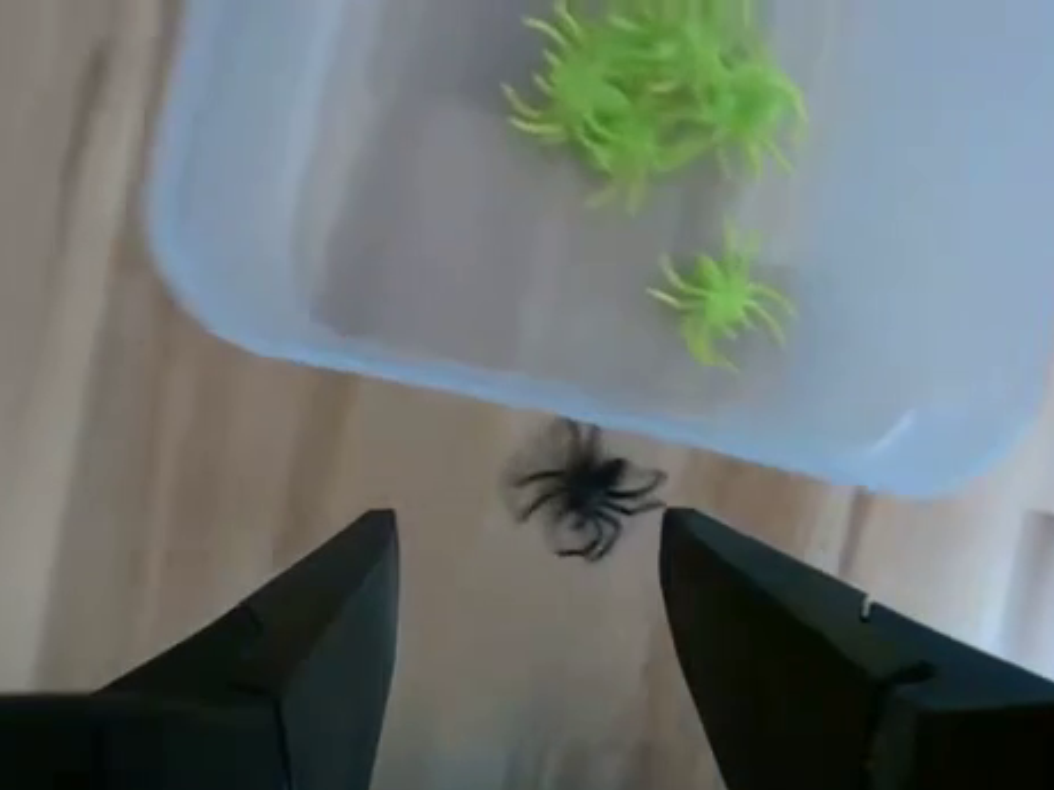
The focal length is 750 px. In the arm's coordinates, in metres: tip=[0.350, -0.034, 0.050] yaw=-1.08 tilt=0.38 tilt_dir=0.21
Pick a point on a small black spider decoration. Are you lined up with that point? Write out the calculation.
Small black spider decoration: pixel (576, 484)
Where the gripper would land: (489, 495)
Gap right in the image: about 0.020 m
Gap up in the image: about 0.002 m
Image right, in the arm's axes = (cos(yaw), sin(yaw)) = (cos(-1.08), sin(-1.08)) = (0.471, -0.882)
Image up, in the arm's axes = (-sin(yaw), cos(yaw)) = (0.882, 0.471)
Move = gap right * image right + gap up * image up = 0.020 * (0.471, -0.882) + 0.002 * (0.882, 0.471) = (0.011, -0.017) m
Target = tip + move = (0.350, -0.034) + (0.011, -0.017) = (0.361, -0.051) m
Length of the move = sqrt(0.011^2 + (-0.017)^2) = 0.02025 m
Lined up (within 0.02 m)? 0.02025 >= 0.02, so no
